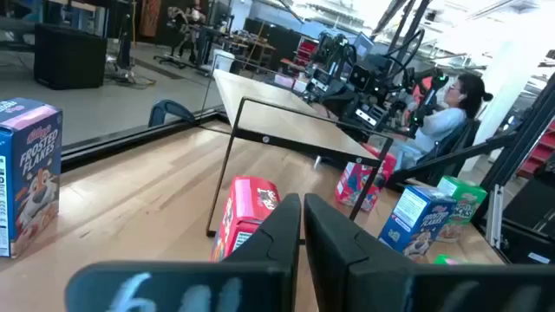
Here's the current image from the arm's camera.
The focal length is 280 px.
The sideways correction needed to align the end effector with the blue cereal box located at (425,207) is 18.9 cm to the right.
The sideways correction needed to align the end effector with the red box located at (253,196) is 3.1 cm to the left.
Only counting the approach direction, the red box located at (253,196) is forward of the fingertip plane by 10.8 cm.
From the viewpoint of this photo, the blue cereal box located at (425,207) is 38.4 cm away.
